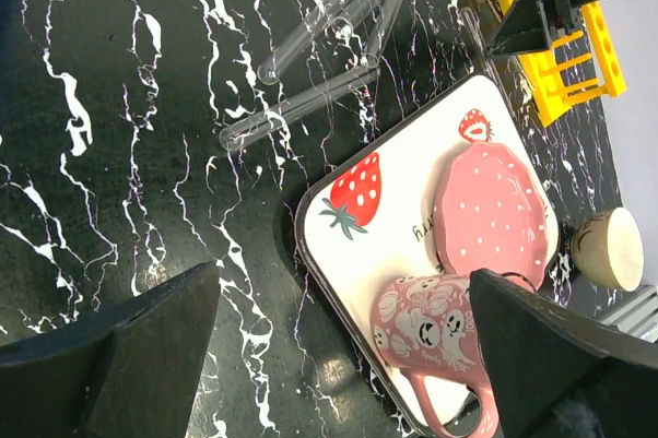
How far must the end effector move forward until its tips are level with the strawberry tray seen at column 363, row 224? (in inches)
7 inches
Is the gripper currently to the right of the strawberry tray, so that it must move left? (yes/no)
no
